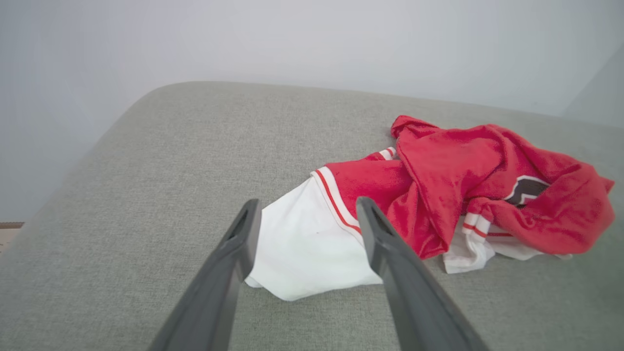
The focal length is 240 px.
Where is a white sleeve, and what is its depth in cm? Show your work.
Location: (302, 243)
Endpoints: (261, 287), (347, 226)
Size in pixels = sqrt((347 - 261)^2 + (287 - 226)^2) = 105 px
Actual size ≈ 8.9 cm
Depth = focal length * actual size / size in pixels = 240 * 8.9 / 105 = 20.3 cm
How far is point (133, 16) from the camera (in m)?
0.48
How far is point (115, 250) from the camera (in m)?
0.21
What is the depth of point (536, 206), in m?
0.20
